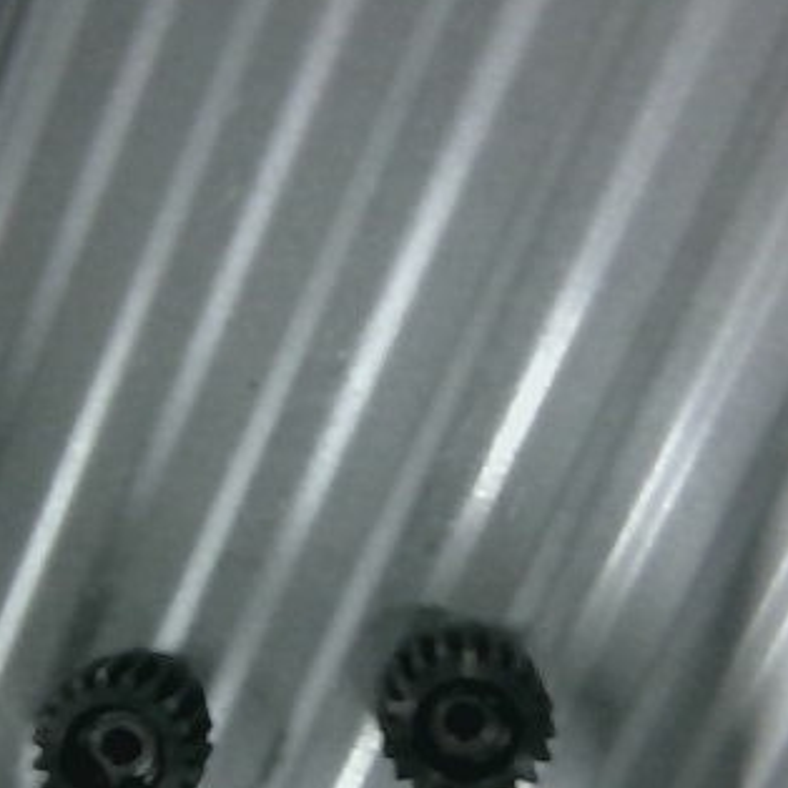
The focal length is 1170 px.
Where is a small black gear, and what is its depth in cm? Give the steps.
Pixel: (121, 739)
Opposite edges: (38, 742), (209, 742)
Size in pixels = 209 − 38 = 171 px
Actual size ≈ 2.1 cm
Distance = focal length × actual size / size in pixels = 1170 × 2.1 / 171 = 14.4 cm
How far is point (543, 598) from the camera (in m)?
0.15
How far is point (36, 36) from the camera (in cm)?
14.5
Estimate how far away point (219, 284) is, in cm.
14.8
